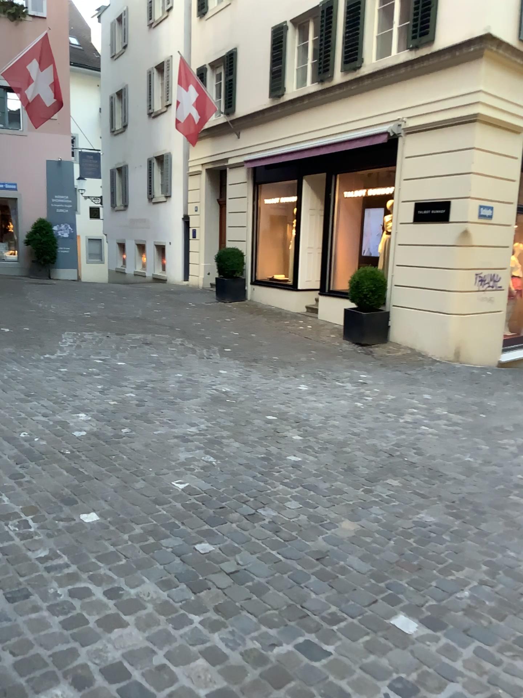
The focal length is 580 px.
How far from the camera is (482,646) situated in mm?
2129

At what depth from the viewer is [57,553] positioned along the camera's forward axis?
7.99 feet

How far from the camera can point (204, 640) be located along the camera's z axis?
1975mm

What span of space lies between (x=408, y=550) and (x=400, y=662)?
874mm

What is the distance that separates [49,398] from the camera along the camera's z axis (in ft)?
15.9

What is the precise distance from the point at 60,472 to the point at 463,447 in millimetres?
3168

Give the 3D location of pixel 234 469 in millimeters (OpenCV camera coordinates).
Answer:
(-166, 811, 3682)

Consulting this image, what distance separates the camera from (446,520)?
3244 millimetres

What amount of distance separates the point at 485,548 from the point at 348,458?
4.46 feet

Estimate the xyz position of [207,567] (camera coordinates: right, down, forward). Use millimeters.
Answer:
(-226, 957, 2455)

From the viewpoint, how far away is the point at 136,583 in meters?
2.27

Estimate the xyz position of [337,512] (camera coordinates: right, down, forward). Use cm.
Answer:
(43, 94, 319)

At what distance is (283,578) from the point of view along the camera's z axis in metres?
2.44

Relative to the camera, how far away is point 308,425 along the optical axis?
492cm

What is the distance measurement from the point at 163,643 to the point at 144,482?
1394 millimetres

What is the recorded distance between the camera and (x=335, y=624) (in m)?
2.16
